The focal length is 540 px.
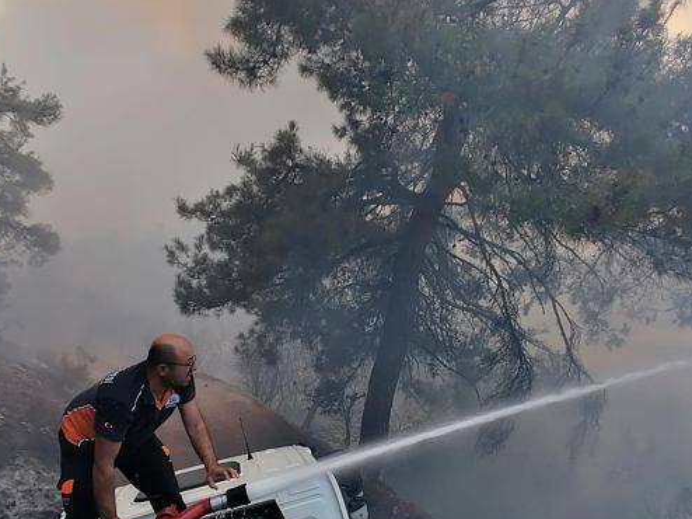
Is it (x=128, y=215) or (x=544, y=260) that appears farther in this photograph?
(x=128, y=215)

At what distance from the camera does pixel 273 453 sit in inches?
233

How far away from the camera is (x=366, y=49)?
7219 millimetres

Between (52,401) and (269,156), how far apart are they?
8.81 metres

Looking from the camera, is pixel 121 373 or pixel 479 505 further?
pixel 479 505

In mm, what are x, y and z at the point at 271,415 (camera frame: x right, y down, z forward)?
(-1815, 3815, 12997)

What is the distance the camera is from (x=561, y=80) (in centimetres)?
689

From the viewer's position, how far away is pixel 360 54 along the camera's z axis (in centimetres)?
753

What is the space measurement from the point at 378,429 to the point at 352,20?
21.9 feet

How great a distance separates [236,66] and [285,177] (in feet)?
5.80

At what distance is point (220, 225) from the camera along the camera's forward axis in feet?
28.3

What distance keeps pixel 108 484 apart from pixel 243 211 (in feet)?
18.4

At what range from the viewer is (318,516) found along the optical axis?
473 cm

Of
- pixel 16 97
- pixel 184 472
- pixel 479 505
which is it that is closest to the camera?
pixel 184 472

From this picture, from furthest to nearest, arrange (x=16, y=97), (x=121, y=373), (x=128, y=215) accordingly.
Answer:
(x=128, y=215) > (x=16, y=97) > (x=121, y=373)

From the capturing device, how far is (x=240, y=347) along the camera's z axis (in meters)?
10.6

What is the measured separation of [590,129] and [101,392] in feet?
21.8

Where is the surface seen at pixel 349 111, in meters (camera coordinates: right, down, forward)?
(0.06, -2.08, 7.98)

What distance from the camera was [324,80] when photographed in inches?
309

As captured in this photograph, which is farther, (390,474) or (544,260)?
(390,474)

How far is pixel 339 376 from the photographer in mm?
10272

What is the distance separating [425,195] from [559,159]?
2.30 metres

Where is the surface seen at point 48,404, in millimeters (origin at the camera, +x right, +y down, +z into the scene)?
(-6799, 3341, 12435)
